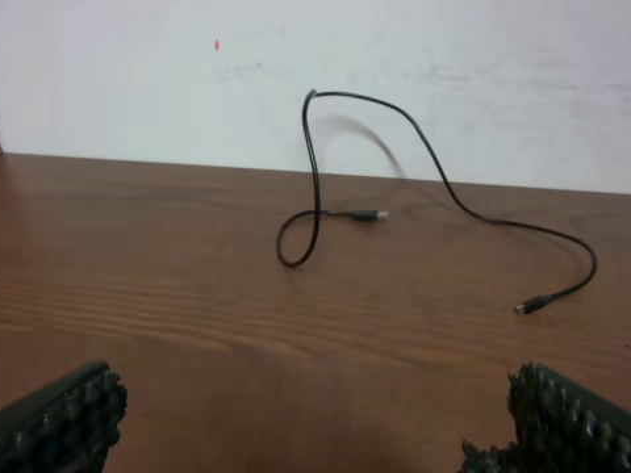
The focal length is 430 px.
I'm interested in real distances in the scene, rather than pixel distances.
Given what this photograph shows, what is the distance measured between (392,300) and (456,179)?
30.6 cm

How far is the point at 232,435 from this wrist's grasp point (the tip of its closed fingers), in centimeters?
19.9

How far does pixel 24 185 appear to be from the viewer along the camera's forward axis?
22.02 inches

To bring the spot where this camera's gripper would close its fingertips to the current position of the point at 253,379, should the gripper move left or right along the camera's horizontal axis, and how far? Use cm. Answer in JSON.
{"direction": "left", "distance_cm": 4.4}

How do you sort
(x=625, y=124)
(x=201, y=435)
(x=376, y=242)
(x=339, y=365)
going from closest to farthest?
(x=201, y=435) < (x=339, y=365) < (x=376, y=242) < (x=625, y=124)

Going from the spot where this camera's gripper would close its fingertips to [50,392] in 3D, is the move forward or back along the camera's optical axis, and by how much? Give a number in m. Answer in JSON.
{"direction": "back", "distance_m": 0.018}

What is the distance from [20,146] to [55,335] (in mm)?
456

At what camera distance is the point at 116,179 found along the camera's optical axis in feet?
1.913

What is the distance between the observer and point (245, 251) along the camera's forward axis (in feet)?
1.449

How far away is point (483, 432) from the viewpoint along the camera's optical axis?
10.61 inches

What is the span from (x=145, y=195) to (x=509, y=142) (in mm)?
490

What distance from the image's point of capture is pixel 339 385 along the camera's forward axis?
0.983ft

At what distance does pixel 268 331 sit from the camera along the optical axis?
0.343 m

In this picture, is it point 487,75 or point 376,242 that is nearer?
point 376,242

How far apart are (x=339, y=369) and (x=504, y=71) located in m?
0.440

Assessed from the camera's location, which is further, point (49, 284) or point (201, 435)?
point (49, 284)

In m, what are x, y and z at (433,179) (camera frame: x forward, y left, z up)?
(0.615, -0.170, 0.083)

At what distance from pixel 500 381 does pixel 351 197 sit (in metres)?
0.306

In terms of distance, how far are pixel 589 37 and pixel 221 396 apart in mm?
571

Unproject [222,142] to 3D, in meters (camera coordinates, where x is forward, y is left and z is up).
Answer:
(0.619, 0.133, 0.136)

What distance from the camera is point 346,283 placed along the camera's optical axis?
0.399 meters

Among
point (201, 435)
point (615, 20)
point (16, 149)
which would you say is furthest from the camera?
point (16, 149)

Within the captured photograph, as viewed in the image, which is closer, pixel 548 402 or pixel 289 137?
pixel 548 402

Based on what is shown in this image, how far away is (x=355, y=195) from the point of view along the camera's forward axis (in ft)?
1.843

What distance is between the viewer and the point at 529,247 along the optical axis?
45.9 centimetres

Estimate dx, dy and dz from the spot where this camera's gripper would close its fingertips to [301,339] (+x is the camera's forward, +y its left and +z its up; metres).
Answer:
(0.241, 0.011, -0.047)

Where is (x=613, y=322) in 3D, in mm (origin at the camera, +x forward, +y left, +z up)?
(361, -256, -74)
